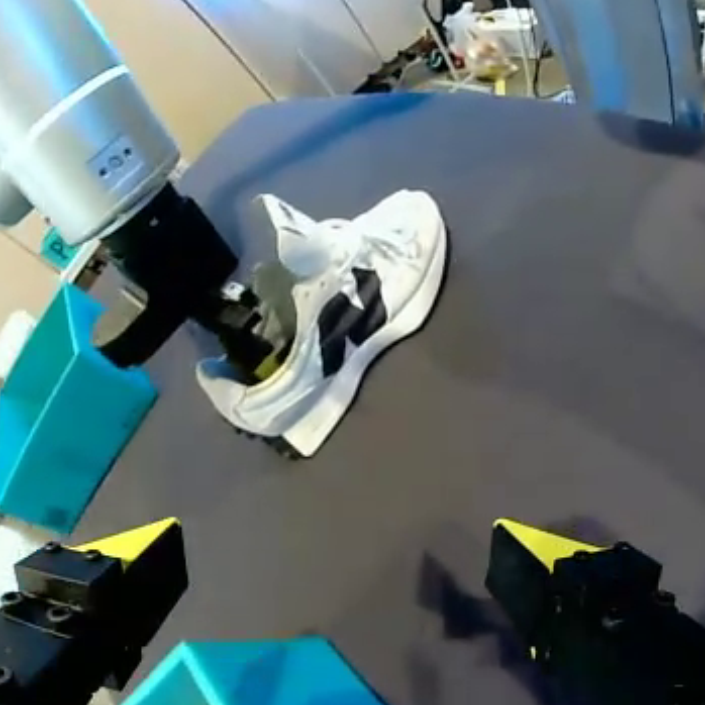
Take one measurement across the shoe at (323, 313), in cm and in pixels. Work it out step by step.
Real size ≈ 21.2 cm
Edges: (277, 440), (360, 214)
Size in pixels = √((360 - 277)² + (440 - 214)²) = 241 px
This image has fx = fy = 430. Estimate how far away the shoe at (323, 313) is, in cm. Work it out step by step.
Distance from the camera = focal length · real size / size in pixels = 430 · 21.2 / 241 = 37.8 cm
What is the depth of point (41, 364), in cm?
74.9
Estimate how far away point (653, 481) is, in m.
0.226
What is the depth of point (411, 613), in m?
0.274
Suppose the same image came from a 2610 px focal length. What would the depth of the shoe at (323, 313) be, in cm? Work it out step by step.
Distance from the camera = focal length · real size / size in pixels = 2610 · 21.2 / 241 = 229.6 cm
